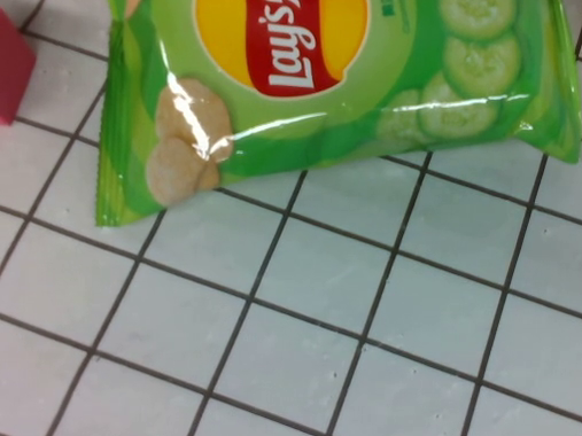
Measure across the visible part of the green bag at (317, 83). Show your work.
Real size ≈ 19.2 cm
Opposite edges: (107, 86), (577, 80)
Size in the image = √((577 - 107)² + (86 - 80)²) = 470 px
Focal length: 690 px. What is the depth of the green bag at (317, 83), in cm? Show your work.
Depth = focal length · real size / size in the image = 690 · 19.2 / 470 = 28.2 cm
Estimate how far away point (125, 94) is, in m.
0.28
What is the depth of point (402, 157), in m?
0.30
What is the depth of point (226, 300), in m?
0.28
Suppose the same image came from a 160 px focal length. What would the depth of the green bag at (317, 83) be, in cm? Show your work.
Depth = focal length · real size / size in the image = 160 · 19.2 / 470 = 6.5 cm
